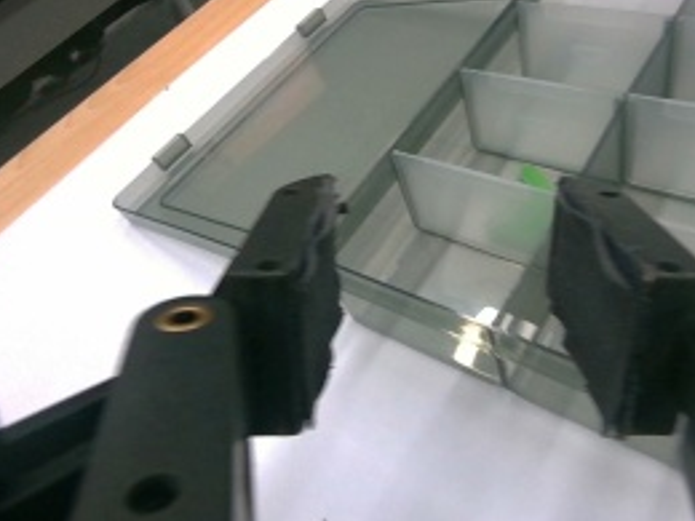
1. depth of the box at x=669, y=129
I need it in m. Round it. Leave out the unit.
0.18
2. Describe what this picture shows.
A black gripper is held over an open, see-through plastic box with dividers, which sits on a white surface.
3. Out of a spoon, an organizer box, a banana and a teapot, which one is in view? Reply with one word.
Box
4. Estimate the camera's range to the point at x=145, y=514. I need it in m. Round it. Leave out the unit.
0.05
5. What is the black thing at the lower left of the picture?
A gripper finger
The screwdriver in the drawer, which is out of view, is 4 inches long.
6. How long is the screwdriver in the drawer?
The screwdriver in the drawer is 4 inches long.
